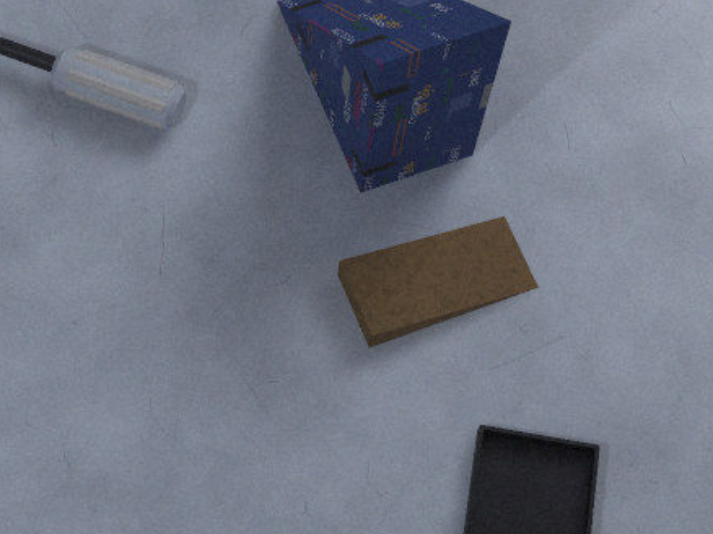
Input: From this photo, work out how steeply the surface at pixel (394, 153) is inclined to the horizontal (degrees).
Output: around 90°
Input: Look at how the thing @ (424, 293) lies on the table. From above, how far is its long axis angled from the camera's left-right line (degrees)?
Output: around 22°
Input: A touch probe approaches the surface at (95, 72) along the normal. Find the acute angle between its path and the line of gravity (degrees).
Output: around 8°
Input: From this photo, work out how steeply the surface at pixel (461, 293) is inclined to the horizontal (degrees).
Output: around 11°
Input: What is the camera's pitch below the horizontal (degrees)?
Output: around 67°
